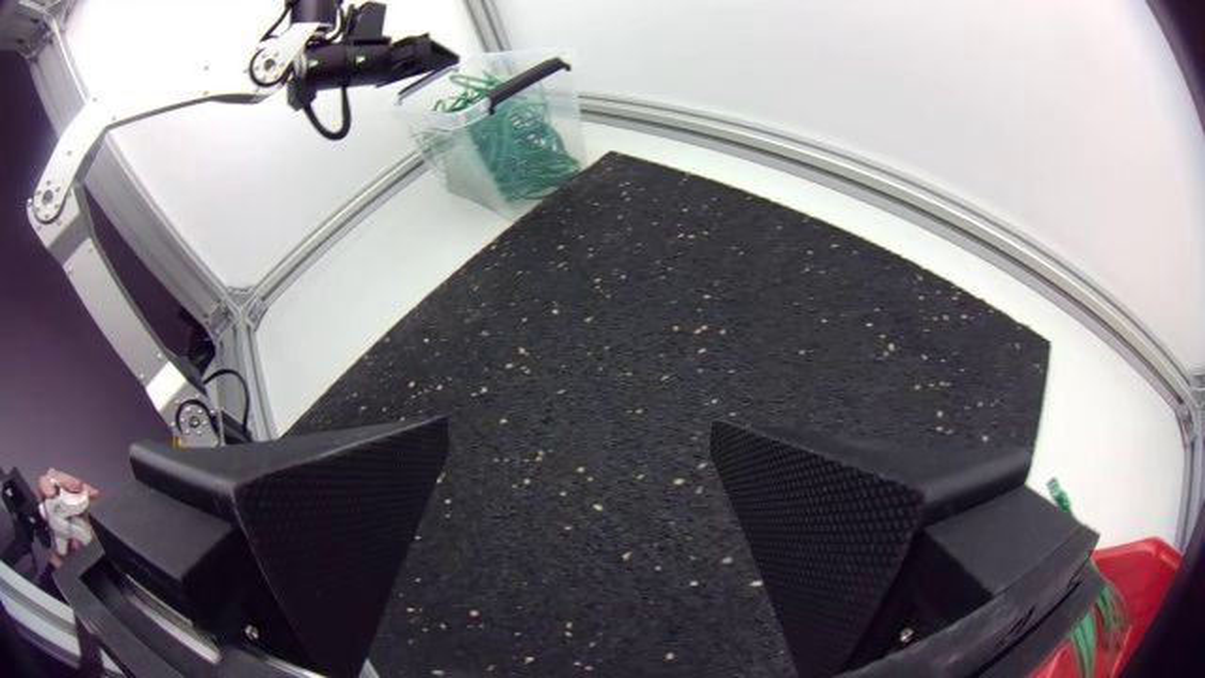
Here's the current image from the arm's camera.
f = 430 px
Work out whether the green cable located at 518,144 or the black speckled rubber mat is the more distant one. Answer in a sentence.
Between the green cable located at 518,144 and the black speckled rubber mat, the object deeper in the scene is the green cable.
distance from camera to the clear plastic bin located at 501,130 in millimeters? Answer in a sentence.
The z-distance from the camera to the clear plastic bin located at 501,130 is 453 millimetres.
